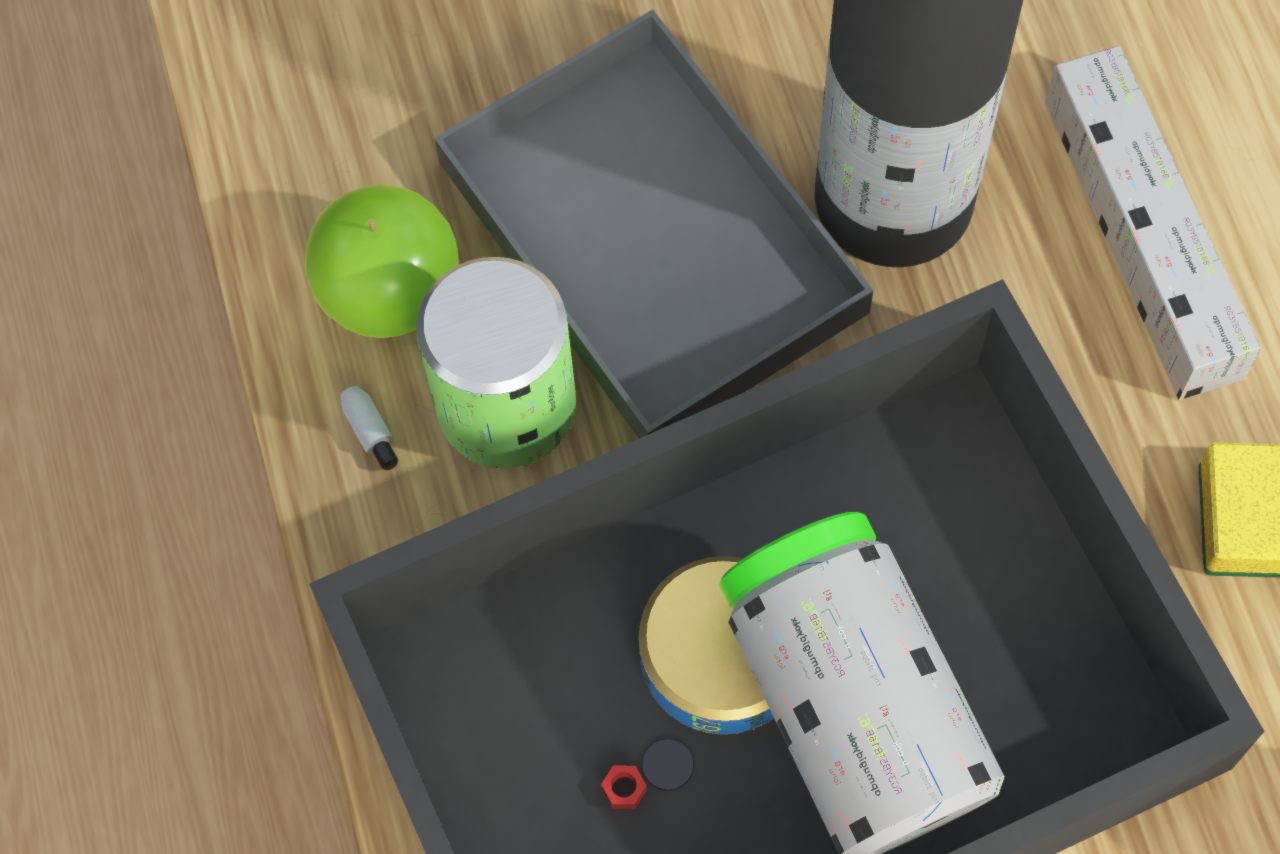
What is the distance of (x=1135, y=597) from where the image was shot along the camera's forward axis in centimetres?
119.0

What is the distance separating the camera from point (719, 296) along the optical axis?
129.7 centimetres

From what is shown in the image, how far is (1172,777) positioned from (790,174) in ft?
1.313

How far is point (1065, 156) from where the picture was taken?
1328 millimetres

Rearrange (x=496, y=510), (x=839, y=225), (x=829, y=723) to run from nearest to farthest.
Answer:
(x=829, y=723) → (x=496, y=510) → (x=839, y=225)

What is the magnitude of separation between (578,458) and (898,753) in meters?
0.267

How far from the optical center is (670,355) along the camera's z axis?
128.5cm

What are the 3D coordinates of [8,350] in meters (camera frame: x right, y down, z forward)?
(-0.534, -0.065, 2.034)

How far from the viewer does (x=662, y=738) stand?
120.7 centimetres

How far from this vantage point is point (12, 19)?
2155 mm

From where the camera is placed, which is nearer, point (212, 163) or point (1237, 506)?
point (1237, 506)

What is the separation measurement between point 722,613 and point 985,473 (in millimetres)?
167

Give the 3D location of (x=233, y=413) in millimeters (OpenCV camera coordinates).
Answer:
(-340, -11, 2008)

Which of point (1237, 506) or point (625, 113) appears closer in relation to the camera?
point (1237, 506)

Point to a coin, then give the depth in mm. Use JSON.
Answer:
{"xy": [667, 764], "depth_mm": 1200}

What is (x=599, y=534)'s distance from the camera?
1.248 meters

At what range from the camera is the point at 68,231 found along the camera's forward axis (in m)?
2.075

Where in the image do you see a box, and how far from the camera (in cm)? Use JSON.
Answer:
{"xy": [1151, 224], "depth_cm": 126.4}

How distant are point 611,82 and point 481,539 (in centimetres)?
30.5
